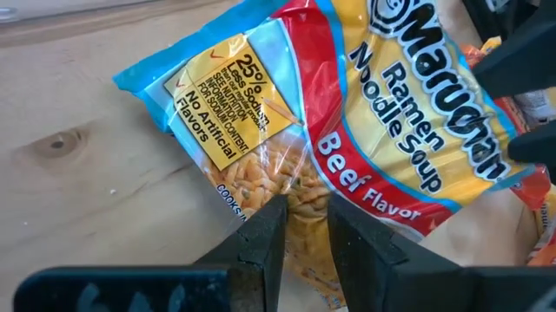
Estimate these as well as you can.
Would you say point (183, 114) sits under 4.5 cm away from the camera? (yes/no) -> no
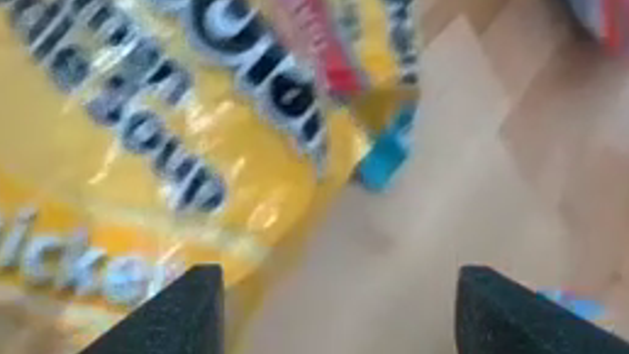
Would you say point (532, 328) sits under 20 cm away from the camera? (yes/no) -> yes
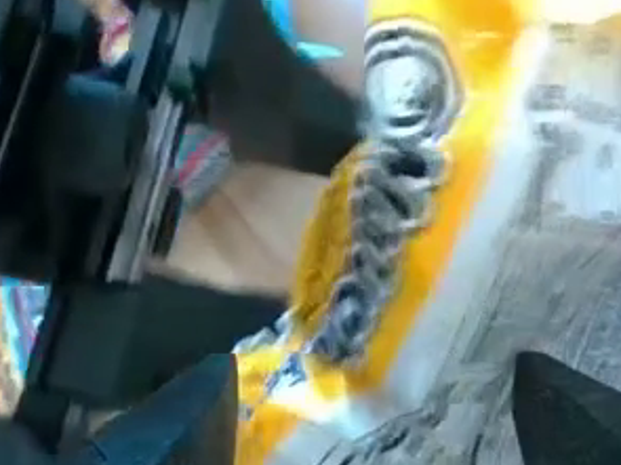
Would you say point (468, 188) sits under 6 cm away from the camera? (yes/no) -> no
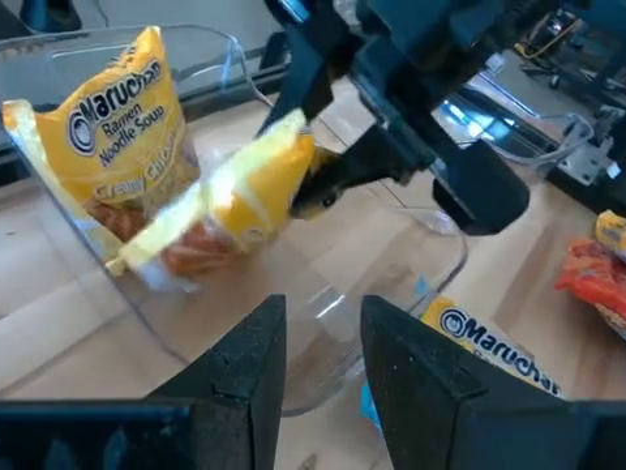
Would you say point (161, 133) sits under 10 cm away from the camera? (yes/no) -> no
